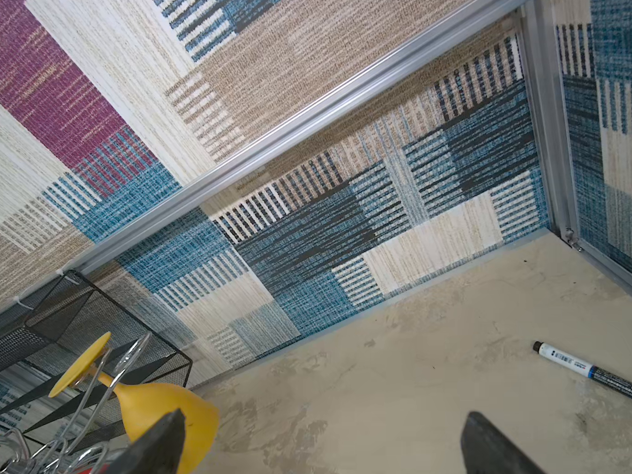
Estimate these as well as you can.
Relative to the gripper, the marker @ (565,359) is on the right.
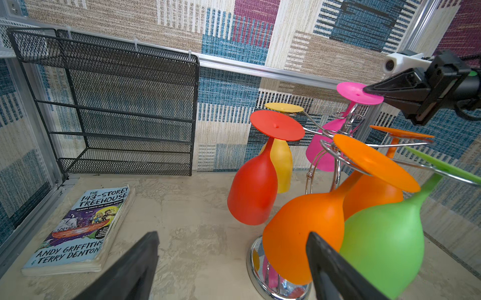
Relative to the gripper, the book @ (74,249) is on the left.
